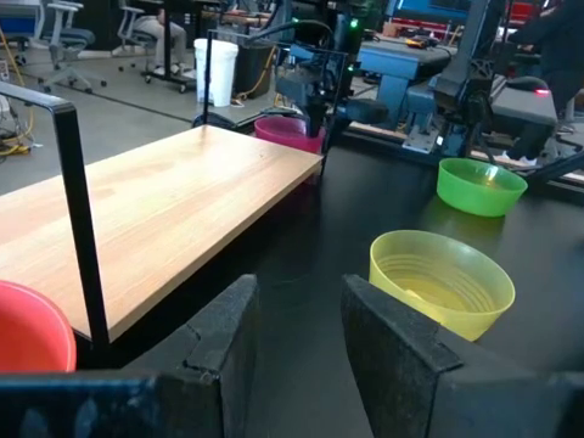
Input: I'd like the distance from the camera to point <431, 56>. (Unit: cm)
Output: Roughly 116.7 cm
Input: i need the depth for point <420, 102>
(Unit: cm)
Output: Roughly 106.3 cm
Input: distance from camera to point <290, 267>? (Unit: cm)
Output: Roughly 39.1 cm
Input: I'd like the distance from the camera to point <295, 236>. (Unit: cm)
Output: Roughly 44.3 cm
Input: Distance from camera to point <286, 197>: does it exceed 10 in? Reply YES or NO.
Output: YES
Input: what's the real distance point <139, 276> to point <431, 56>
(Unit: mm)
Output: Roughly 1148 mm
